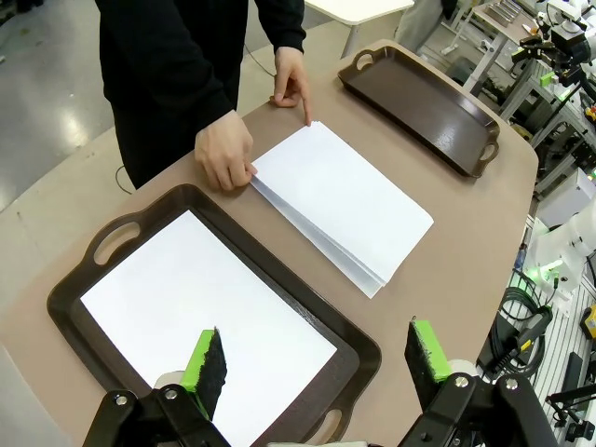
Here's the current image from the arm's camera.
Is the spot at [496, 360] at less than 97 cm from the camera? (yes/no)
Yes.
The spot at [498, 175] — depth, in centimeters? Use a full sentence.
Relative to the camera, the spot at [498, 175] sits at a depth of 71.4 cm.
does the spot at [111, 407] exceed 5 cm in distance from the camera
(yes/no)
Yes.
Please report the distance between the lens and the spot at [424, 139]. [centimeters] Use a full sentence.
Relative to the camera, the spot at [424, 139] sits at a depth of 65.5 cm.
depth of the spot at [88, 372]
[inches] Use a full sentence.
Seen from the camera, the spot at [88, 372] lies at a depth of 14.0 in.
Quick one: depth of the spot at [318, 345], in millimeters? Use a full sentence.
The spot at [318, 345] lies at roughly 443 mm from the camera.
